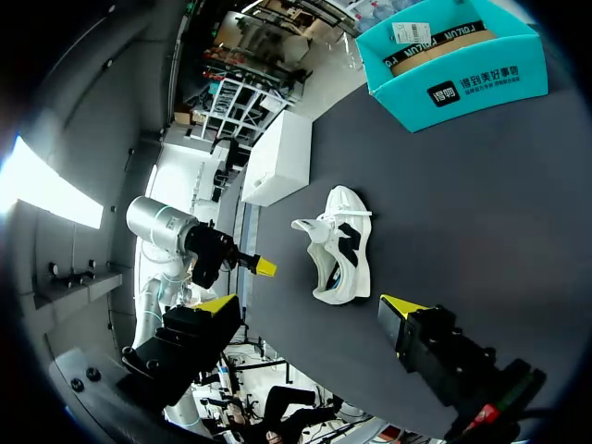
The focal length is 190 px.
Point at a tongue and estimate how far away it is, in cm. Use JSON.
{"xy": [317, 230], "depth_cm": 38.5}
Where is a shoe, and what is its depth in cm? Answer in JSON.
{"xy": [338, 233], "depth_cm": 40.9}
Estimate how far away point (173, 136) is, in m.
3.73
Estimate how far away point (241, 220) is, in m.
1.41
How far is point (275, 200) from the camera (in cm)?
87.7
